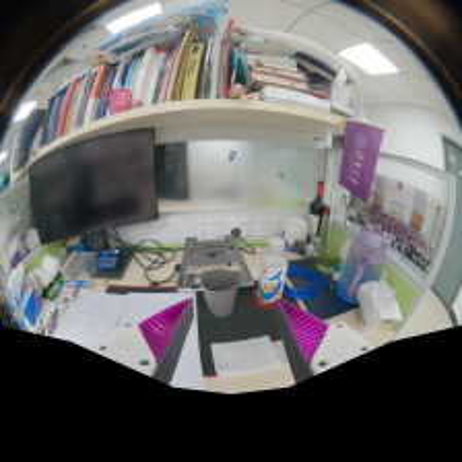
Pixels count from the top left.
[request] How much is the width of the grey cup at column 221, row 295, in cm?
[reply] 6.5cm or so.
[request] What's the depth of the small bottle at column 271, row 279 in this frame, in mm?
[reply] Roughly 398mm from the viewpoint.
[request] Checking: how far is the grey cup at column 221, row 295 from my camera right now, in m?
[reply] The camera is 0.358m from the grey cup at column 221, row 295.
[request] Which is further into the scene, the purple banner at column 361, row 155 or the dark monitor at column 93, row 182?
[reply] The dark monitor, by depth.
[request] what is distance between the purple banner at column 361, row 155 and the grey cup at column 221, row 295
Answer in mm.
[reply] 456mm
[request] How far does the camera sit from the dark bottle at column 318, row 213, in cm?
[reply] 63.9cm from the camera.
